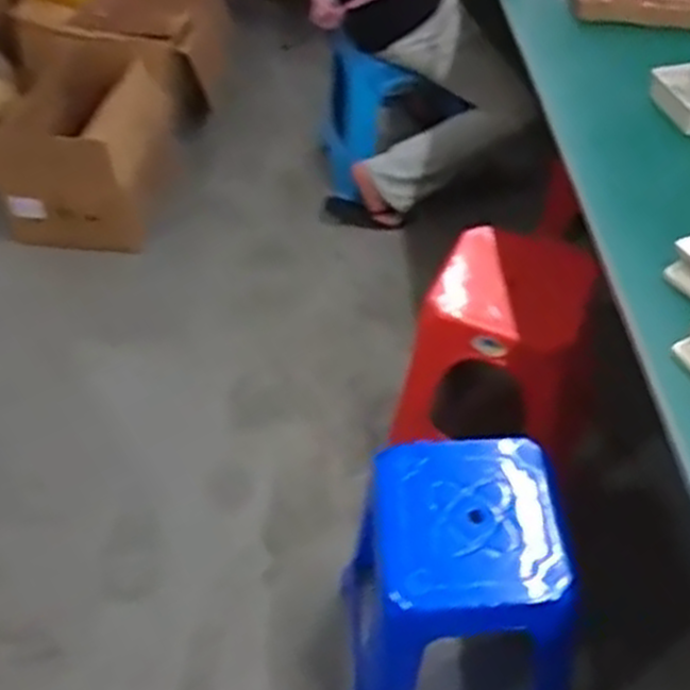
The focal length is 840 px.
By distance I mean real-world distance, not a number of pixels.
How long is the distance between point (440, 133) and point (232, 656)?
1.282 meters

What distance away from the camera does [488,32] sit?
2004 mm

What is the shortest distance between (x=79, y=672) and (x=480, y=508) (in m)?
0.769

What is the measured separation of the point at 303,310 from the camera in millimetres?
2010

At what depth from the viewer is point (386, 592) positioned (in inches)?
46.85

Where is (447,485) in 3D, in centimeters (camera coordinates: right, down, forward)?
(15.5, 20.2, 122.8)

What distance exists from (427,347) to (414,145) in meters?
0.860

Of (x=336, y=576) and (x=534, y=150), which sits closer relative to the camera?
(x=336, y=576)

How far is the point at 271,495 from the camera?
1.576 meters

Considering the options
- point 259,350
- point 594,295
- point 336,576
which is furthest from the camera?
point 259,350

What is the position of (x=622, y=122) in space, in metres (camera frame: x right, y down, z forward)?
(0.507, -0.406, 1.445)

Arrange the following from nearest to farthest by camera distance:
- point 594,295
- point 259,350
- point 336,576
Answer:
point 336,576 < point 594,295 < point 259,350

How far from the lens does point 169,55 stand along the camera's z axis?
2.112 meters

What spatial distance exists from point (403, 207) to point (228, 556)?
1.032 m

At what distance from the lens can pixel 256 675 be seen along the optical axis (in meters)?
1.501

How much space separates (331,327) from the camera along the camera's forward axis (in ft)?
6.492

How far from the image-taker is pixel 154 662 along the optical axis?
1520mm

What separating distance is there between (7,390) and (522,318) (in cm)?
107.6

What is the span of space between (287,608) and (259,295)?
78.1 cm

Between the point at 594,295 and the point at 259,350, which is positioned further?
the point at 259,350

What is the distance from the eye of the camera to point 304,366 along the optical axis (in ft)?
6.399

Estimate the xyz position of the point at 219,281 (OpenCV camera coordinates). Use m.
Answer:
(-0.283, -0.157, 2.045)
